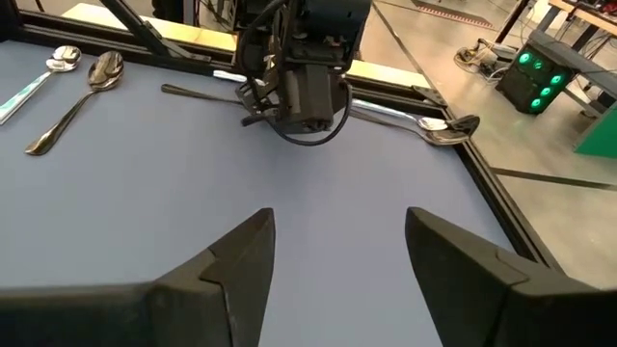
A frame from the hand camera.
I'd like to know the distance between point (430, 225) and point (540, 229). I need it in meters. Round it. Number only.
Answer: 2.1
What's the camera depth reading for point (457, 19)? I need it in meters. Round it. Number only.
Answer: 4.5
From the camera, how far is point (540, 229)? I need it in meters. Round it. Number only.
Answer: 1.7
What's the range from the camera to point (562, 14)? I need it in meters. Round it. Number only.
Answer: 3.0
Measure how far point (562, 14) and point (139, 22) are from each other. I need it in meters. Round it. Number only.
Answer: 3.9
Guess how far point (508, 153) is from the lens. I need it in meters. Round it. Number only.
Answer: 2.2
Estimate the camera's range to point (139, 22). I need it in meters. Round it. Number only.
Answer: 0.5
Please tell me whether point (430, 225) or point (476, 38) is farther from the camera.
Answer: point (476, 38)
